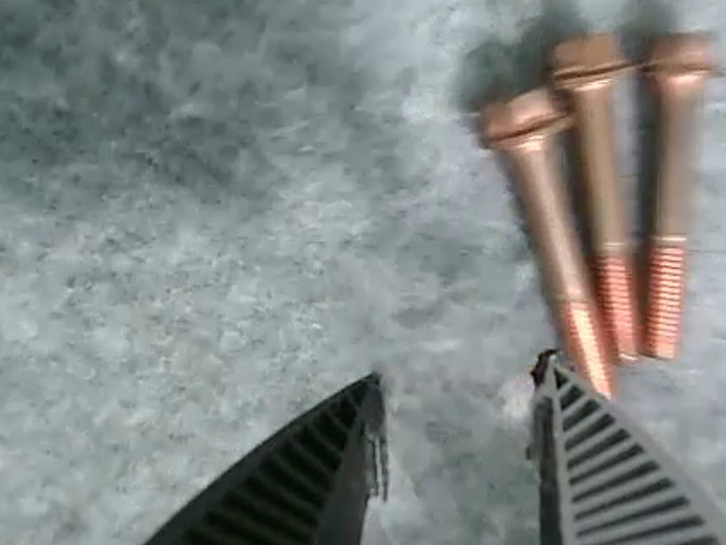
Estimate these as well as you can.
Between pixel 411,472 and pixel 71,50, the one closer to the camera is pixel 71,50.
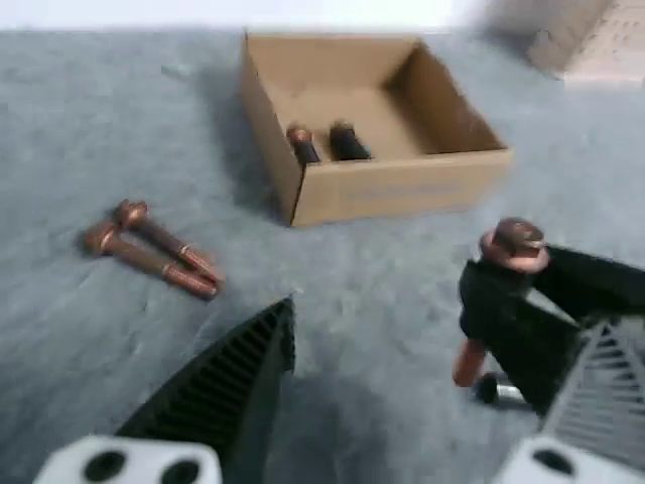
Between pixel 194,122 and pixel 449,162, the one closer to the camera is pixel 449,162.
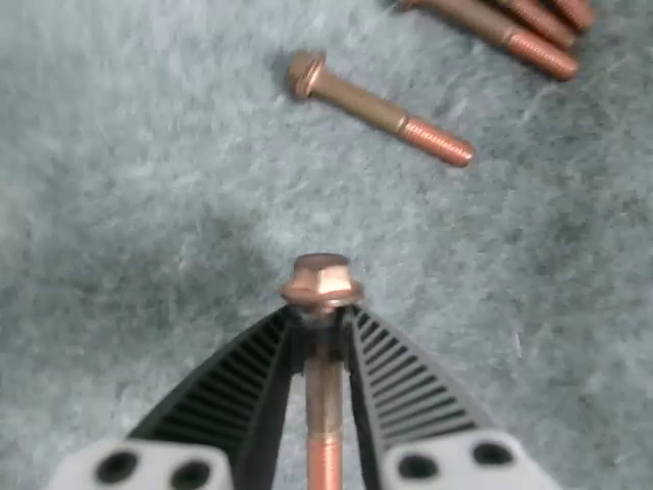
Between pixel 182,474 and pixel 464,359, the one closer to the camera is pixel 182,474.
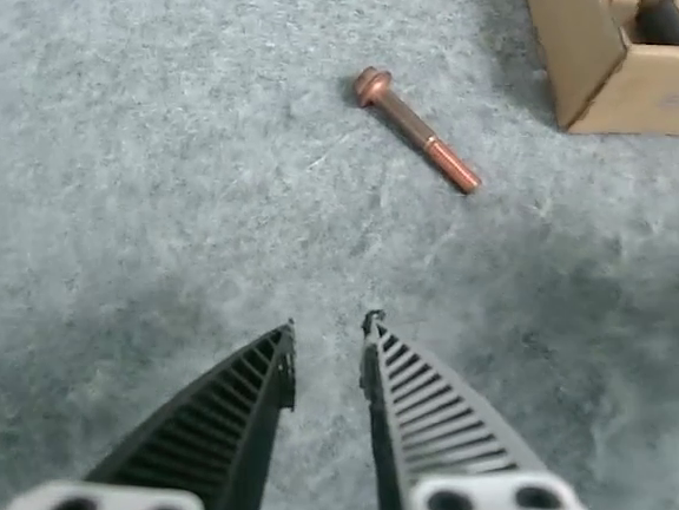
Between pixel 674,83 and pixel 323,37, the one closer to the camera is pixel 674,83.
